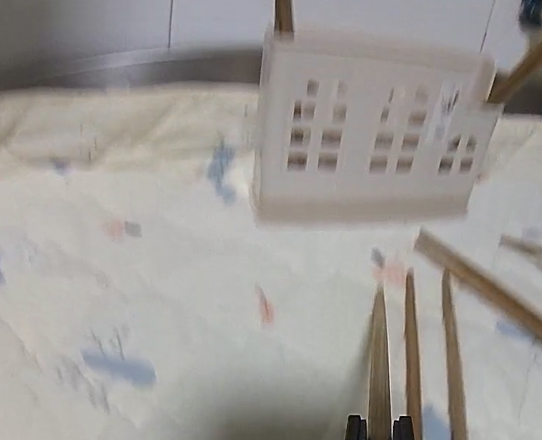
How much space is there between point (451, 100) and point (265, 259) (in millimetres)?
178

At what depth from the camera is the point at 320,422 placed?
20.2 centimetres

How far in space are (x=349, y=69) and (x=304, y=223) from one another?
124mm

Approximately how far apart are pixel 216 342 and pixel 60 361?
3.69 inches

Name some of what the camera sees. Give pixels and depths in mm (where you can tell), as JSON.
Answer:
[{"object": "cream utensil holder", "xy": [377, 138], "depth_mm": 319}, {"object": "wooden chopstick", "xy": [378, 371]}]

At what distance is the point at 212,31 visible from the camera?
0.393m

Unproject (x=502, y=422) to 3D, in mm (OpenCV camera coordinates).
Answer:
(120, 105, 195)

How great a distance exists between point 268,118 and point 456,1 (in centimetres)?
27.2

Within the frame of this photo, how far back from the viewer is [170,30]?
38.4 centimetres

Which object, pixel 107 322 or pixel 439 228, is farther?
pixel 439 228

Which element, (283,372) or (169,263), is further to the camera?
(169,263)

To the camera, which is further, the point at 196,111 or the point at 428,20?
the point at 428,20

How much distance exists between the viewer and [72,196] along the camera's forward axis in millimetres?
361

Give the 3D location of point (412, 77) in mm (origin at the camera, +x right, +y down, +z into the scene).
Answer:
(92, -103, 293)

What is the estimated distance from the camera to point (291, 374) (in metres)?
0.228

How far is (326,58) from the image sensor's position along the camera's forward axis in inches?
11.09

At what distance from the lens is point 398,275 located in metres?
0.298

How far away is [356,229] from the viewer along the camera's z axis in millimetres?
345
